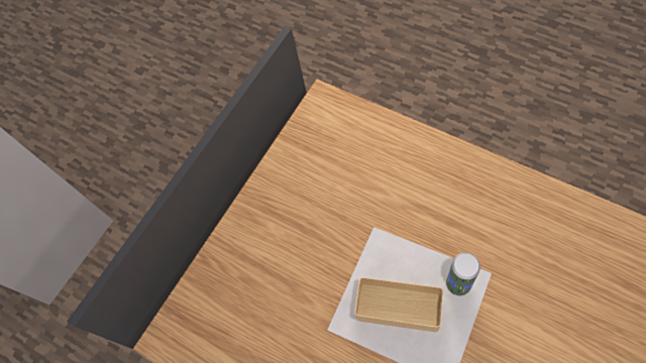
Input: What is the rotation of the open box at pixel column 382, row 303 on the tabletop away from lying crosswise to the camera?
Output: 9 degrees
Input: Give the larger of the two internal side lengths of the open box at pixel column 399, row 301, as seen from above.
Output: 168mm
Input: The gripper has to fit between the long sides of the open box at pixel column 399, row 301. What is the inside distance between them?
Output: 77mm
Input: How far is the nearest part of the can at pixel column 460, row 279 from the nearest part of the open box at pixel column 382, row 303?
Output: 19mm
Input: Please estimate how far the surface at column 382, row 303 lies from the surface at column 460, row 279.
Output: 192mm
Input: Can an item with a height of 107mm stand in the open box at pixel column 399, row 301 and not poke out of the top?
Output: no
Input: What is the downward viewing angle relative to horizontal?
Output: 64 degrees
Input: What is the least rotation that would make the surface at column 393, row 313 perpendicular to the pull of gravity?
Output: 0 degrees
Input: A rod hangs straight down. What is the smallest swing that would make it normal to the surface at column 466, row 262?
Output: 0 degrees
